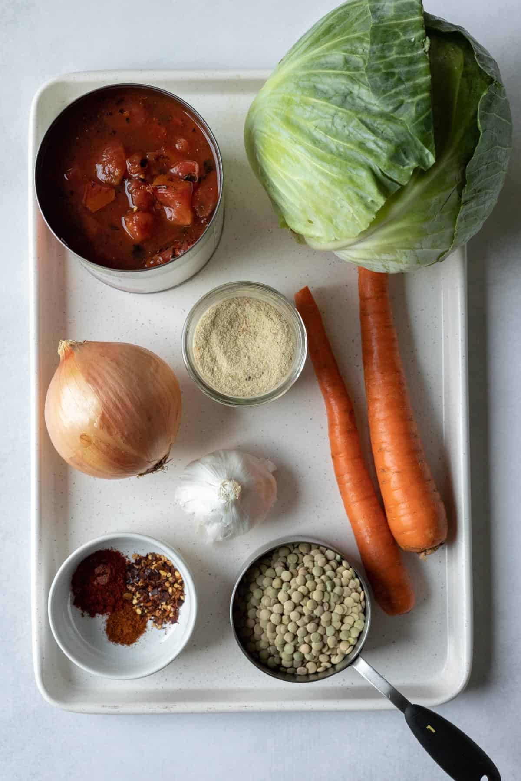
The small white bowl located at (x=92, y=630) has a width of 8.6 cm.
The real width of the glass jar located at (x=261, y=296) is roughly 7.2 cm.
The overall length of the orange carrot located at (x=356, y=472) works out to 20.1 cm.
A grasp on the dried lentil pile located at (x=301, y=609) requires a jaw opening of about 7.5 cm.
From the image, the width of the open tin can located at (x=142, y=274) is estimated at 9.9 cm.
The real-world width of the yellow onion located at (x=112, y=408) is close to 7.8 cm.
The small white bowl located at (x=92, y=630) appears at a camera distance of 57.6 cm.
